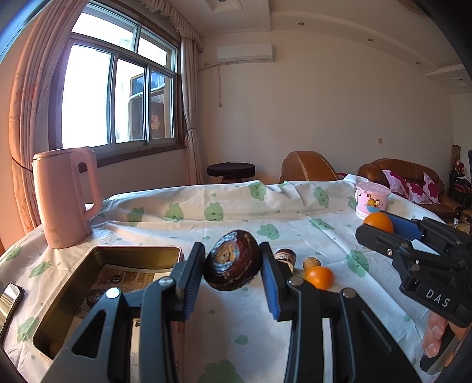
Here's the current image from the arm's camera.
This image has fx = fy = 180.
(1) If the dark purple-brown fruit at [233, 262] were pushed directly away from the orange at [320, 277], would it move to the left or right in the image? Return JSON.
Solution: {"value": "left"}
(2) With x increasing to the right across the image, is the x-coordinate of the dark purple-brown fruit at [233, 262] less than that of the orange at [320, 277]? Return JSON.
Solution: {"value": "yes"}
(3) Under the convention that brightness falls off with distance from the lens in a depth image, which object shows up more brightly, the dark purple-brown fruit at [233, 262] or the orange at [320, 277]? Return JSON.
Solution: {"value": "the dark purple-brown fruit"}
